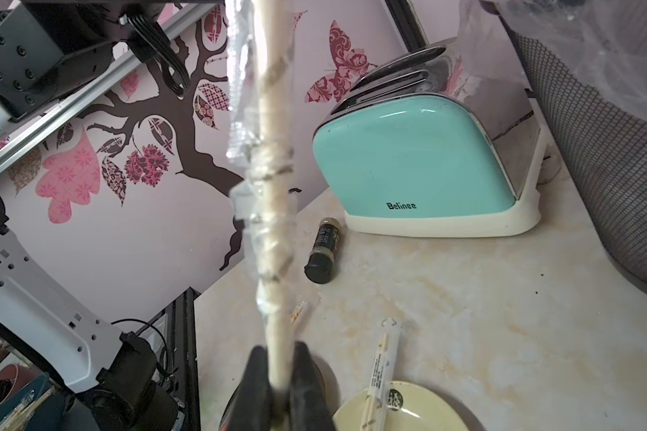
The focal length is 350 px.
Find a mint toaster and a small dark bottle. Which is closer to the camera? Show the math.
Mint toaster: at (418, 174), depth: about 42.7 cm
Small dark bottle: at (318, 266), depth: about 53.2 cm
Comparison: 42.7 < 53.2
Closer: mint toaster
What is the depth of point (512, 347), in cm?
32.5
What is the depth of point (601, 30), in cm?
17.3
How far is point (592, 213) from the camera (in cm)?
30.5
